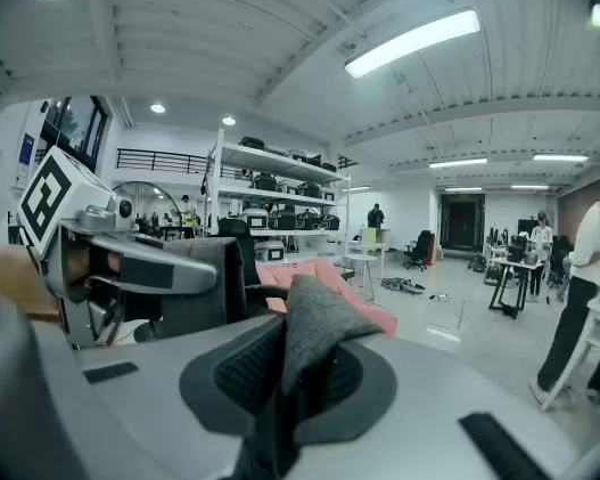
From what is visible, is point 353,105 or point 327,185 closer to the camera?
point 353,105

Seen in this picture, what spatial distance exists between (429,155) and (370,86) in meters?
2.870

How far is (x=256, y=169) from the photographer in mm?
2295

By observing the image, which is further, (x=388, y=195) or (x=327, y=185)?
(x=388, y=195)

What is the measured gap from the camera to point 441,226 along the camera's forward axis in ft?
17.385

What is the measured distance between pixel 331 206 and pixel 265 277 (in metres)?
2.255

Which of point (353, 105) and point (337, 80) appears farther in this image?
point (353, 105)

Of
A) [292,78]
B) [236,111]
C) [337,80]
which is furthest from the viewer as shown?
[236,111]

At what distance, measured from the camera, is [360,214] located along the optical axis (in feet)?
21.522

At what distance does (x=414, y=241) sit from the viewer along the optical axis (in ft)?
16.984

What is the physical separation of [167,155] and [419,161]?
9.218m

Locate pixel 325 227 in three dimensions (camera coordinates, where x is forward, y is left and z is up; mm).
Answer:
(2613, -385, 190)

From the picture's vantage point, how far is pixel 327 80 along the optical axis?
5.597 ft

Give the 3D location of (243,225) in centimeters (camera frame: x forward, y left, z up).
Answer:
(153.4, 52.6, 13.4)

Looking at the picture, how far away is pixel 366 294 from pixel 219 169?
9.299 feet

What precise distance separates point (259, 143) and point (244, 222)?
1.060 meters

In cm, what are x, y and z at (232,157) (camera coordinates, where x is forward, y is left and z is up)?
(184.9, 80.7, 98.3)

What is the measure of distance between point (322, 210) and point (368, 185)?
400.5 cm

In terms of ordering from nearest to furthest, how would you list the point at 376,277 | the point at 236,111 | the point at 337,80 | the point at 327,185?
1. the point at 337,80
2. the point at 236,111
3. the point at 327,185
4. the point at 376,277

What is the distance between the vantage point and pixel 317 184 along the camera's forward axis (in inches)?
122.79

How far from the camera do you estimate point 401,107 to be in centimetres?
202.7

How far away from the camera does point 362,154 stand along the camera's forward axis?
3.826 meters

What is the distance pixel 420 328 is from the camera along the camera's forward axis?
67.62 inches
